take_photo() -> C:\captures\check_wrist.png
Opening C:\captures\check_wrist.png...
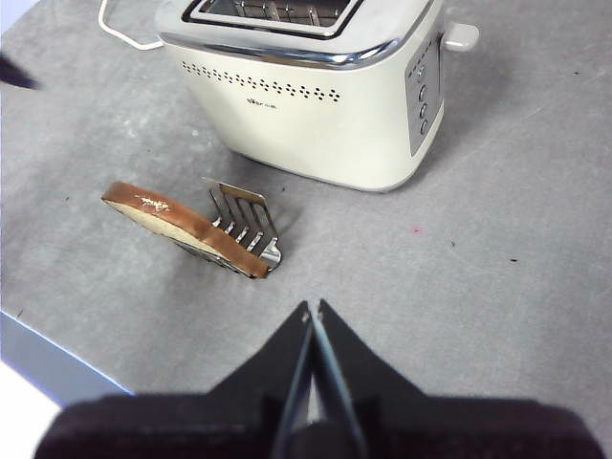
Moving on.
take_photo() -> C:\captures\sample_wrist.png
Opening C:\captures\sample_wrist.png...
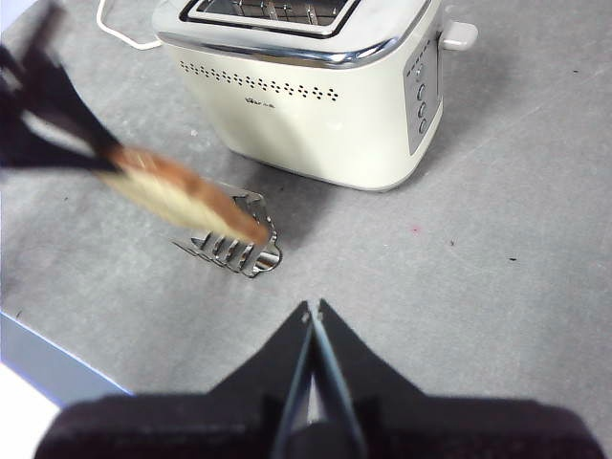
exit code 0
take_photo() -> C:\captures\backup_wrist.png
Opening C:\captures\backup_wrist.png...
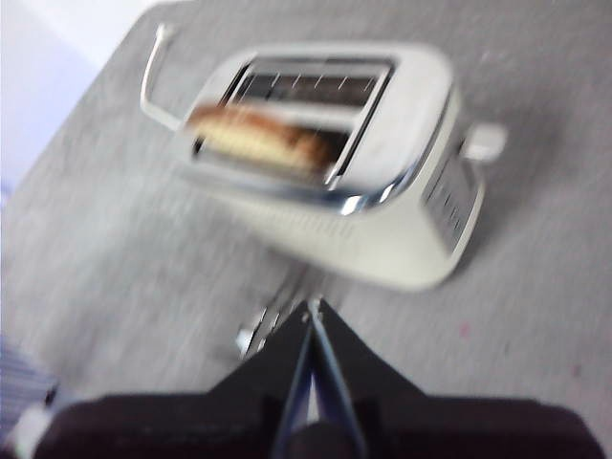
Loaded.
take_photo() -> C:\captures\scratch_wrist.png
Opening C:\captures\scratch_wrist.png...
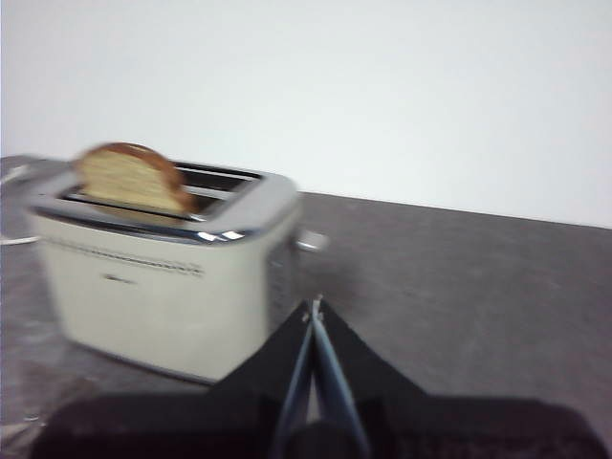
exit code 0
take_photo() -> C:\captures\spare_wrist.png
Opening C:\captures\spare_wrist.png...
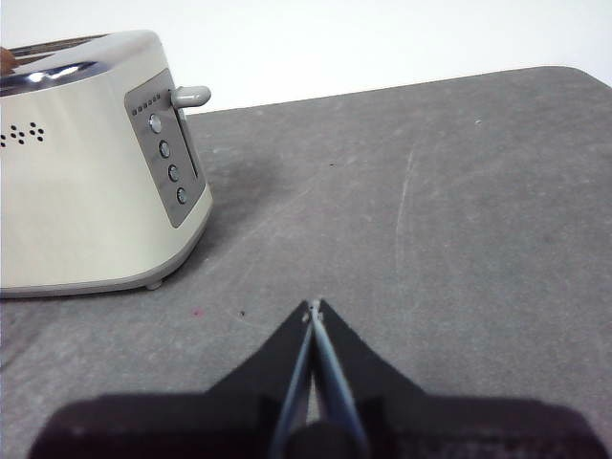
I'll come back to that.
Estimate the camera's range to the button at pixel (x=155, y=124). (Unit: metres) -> roughly 0.333 meters
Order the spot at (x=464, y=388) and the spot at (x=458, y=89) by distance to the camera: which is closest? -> the spot at (x=464, y=388)
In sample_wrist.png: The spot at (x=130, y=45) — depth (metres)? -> roughly 0.748 meters
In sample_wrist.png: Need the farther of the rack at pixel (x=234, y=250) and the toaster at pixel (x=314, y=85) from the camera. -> the rack
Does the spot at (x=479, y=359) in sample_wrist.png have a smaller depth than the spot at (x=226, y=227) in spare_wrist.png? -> yes
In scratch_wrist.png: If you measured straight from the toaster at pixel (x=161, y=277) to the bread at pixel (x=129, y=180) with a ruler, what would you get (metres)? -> roughly 0.090 meters
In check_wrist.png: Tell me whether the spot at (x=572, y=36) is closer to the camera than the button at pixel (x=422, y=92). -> no
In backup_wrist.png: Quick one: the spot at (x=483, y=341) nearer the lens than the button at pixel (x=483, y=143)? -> no
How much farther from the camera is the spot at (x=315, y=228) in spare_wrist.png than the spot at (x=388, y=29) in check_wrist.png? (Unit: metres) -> 0.094 meters
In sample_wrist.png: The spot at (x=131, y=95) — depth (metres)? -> roughly 0.670 meters
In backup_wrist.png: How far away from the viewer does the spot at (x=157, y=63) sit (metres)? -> roughly 0.908 meters
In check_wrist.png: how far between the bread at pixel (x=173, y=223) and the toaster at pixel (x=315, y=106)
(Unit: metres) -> roughly 0.151 meters
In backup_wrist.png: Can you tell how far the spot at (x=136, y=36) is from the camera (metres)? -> roughly 1.025 meters
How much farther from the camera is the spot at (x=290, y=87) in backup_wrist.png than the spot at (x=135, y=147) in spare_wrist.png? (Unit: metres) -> 0.060 meters
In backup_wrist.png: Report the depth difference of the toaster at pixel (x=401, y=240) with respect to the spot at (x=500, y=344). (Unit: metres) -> roughly -0.052 meters
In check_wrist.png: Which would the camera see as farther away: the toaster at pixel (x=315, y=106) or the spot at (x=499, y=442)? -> the toaster at pixel (x=315, y=106)
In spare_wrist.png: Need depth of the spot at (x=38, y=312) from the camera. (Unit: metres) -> roughly 0.364 meters
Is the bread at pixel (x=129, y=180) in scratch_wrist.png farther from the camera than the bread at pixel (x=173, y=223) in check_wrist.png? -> yes
